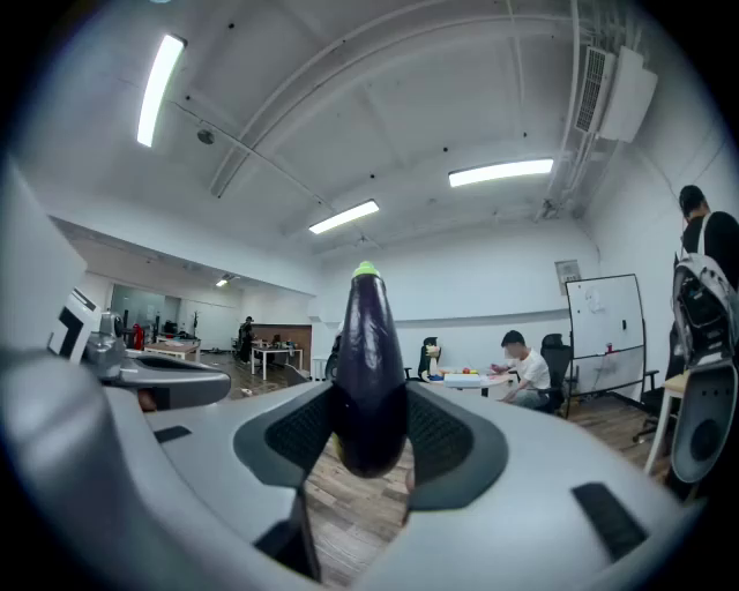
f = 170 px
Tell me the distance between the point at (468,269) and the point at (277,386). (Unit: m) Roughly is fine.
4.75 m
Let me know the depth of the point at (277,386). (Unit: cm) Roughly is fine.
350 cm
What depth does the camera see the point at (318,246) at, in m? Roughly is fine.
4.28 m
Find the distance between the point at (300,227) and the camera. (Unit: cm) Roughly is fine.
344 cm
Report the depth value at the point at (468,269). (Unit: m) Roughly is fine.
2.99 m
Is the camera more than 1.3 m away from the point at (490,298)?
Yes
